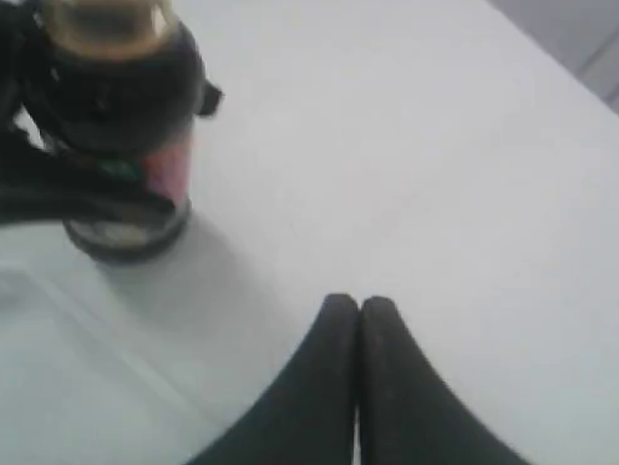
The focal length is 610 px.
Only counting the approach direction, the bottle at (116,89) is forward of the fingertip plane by 9 cm.
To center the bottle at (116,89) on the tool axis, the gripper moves 8 cm to the left and 3 cm up.
